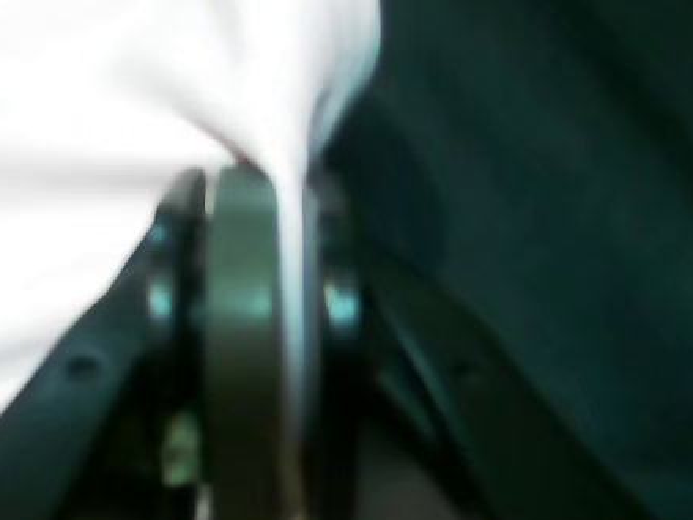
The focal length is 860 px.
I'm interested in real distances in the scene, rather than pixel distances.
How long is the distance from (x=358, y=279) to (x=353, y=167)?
85 millimetres

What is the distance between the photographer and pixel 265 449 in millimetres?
95

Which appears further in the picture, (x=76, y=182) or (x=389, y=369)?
(x=76, y=182)

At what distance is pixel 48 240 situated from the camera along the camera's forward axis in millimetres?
148

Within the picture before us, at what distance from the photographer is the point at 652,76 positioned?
0.177 meters

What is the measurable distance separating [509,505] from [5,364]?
0.105 meters

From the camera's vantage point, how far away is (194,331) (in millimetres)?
95

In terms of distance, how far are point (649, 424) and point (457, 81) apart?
0.076 meters

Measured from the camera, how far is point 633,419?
16.2cm

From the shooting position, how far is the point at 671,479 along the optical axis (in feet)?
0.521

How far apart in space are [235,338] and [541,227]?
95mm

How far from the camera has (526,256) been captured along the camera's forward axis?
0.559ft

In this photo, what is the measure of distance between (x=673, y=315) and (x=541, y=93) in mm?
50

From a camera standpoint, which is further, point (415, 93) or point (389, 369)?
point (415, 93)

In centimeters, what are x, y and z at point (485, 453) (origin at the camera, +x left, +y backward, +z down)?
(-1.1, -7.2, 1.6)

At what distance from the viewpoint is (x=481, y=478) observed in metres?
0.069

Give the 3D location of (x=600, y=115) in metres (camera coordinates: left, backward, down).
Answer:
(-0.049, -0.176, -0.028)

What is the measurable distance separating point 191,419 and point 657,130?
118 mm

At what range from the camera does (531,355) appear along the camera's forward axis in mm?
166

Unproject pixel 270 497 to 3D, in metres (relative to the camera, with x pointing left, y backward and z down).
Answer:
(0.009, -0.097, 0.027)
